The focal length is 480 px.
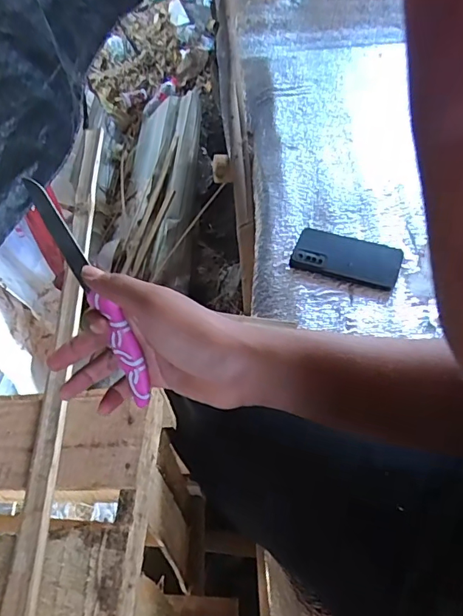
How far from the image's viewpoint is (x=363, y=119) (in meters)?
1.232

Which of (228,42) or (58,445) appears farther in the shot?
(228,42)

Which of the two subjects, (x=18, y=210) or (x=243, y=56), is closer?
(x=18, y=210)

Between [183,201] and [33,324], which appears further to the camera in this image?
[183,201]

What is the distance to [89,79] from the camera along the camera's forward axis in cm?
215.1

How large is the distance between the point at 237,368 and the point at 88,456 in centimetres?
19.8

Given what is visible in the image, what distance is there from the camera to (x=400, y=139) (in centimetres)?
125.5

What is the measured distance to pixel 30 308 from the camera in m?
1.008

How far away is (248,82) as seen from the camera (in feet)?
3.509

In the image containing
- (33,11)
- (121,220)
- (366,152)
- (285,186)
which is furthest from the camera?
(121,220)

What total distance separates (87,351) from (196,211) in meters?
1.178

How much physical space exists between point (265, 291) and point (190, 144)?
3.819 feet

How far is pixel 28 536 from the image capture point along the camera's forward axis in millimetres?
376

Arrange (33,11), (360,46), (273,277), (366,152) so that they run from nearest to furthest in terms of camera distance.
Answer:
(273,277), (33,11), (360,46), (366,152)

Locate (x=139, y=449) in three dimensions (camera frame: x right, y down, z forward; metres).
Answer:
(-0.080, 0.123, 0.416)

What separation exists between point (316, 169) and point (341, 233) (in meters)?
0.149

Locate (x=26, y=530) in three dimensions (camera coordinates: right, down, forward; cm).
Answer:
(-16.3, 17.6, 38.0)

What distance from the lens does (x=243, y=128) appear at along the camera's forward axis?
98.2cm

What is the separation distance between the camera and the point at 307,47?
3.734 feet

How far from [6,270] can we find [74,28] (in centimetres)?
61.9

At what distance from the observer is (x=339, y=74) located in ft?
3.284

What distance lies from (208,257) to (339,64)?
0.646m

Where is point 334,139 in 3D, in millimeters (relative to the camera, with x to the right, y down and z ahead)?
(190, -311, 883)
